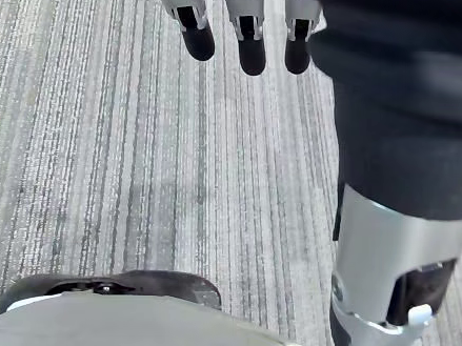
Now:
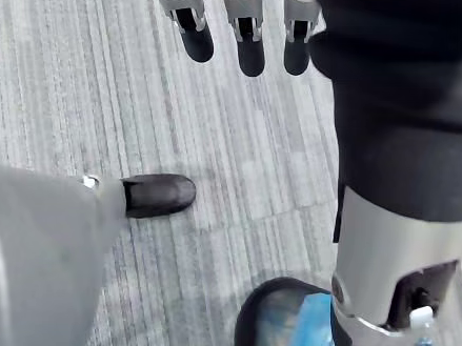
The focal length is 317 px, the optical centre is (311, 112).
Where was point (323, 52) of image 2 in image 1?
on the gripper
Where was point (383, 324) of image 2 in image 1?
on the gripper
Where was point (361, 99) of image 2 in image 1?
on the gripper
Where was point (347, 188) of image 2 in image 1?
on the gripper
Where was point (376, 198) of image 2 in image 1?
on the gripper
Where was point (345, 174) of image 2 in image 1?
on the gripper
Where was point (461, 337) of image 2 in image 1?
out of view
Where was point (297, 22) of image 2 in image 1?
on the gripper
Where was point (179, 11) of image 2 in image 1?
on the gripper
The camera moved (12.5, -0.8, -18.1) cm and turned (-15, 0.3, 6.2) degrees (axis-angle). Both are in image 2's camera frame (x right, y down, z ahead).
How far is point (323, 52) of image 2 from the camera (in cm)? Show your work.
Same point in image 1: it moves with the camera, so can't triangulate
Estimated depth: about 6.8 cm
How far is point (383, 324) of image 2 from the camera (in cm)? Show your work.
Same point in image 1: it moves with the camera, so can't triangulate
Estimated depth: about 8.9 cm
